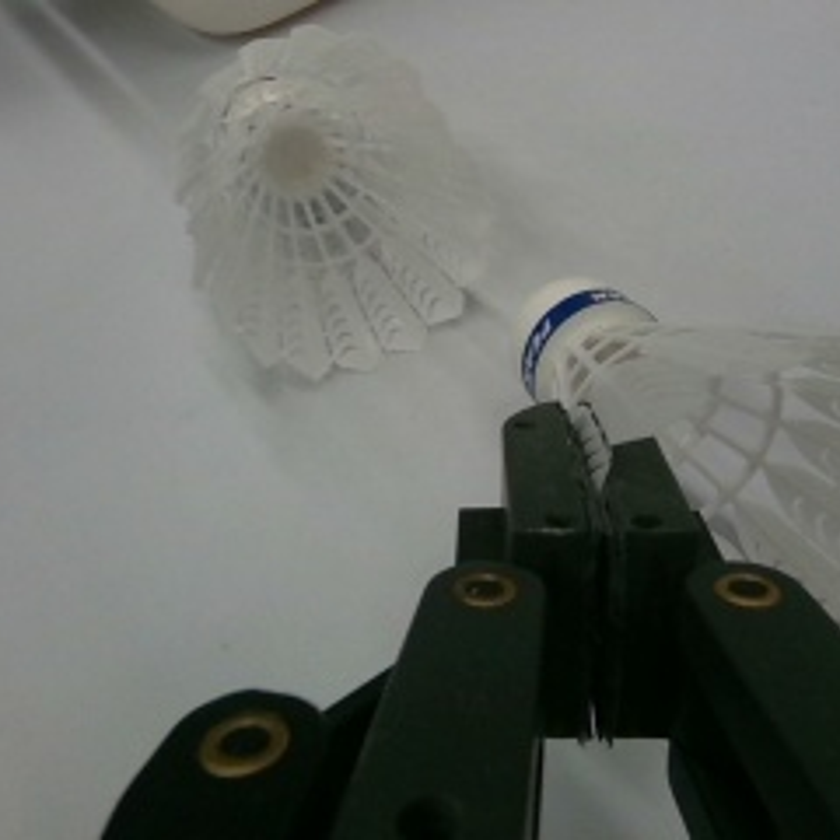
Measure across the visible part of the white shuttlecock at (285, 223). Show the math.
Physical size ≈ 6.8 cm
Edge pixels: (197, 274), (446, 132)
Apparent size = √((446 - 197)² + (274 - 132)²) = 287 px
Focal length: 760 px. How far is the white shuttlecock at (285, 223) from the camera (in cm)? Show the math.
Distance = focal length · physical size / apparent size = 760 · 6.8 / 287 = 18.0 cm
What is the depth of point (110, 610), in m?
0.151
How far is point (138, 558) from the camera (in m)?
0.157
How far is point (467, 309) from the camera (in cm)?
18.5
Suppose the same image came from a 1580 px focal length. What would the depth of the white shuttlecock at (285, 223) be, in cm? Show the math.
Distance = focal length · physical size / apparent size = 1580 · 6.8 / 287 = 37.4 cm
